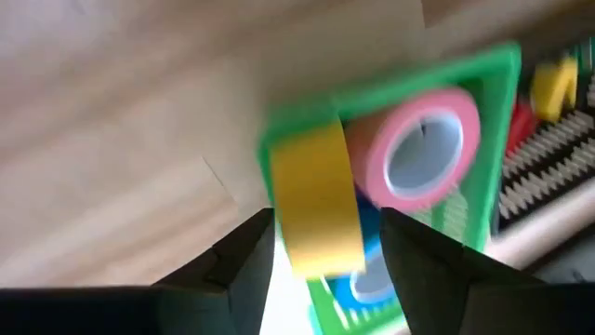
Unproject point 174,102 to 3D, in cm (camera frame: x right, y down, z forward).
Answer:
(-5.7, -3.0, 13.4)

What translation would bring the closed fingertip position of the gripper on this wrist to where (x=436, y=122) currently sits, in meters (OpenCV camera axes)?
(0.050, -0.039, 0.025)

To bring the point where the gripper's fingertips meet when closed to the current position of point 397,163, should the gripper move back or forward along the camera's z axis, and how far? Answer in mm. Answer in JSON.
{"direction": "forward", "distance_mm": 30}

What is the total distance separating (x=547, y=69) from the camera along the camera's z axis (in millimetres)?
192

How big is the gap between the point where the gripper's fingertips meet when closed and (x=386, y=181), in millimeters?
38

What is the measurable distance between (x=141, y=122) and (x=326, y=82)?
91 millimetres

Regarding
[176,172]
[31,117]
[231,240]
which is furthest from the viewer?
[176,172]

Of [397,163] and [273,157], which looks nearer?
[273,157]

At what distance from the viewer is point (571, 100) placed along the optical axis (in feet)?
0.685

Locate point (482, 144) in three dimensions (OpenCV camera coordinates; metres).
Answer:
(0.088, -0.012, 0.146)

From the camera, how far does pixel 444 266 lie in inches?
2.61

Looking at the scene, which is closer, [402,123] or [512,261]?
[402,123]

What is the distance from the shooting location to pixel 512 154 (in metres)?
0.222

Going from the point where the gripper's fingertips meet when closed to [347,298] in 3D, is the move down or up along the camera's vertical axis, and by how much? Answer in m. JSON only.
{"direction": "down", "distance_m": 0.052}

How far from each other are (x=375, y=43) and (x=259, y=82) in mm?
65

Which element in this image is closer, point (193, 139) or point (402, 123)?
point (402, 123)

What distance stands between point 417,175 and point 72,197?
160 millimetres

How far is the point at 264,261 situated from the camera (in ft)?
0.284

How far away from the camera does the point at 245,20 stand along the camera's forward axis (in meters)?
0.130

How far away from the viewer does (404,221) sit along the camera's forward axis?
0.301 feet

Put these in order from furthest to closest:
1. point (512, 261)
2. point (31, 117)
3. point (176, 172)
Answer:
point (512, 261), point (176, 172), point (31, 117)

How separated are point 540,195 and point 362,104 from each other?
0.171 metres

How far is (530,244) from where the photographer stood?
1.111ft

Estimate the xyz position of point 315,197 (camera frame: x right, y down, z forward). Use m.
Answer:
(0.004, 0.009, 0.092)

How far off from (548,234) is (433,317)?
37.4cm

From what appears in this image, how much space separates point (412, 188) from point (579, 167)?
0.151 metres

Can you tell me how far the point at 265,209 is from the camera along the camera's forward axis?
0.344 ft
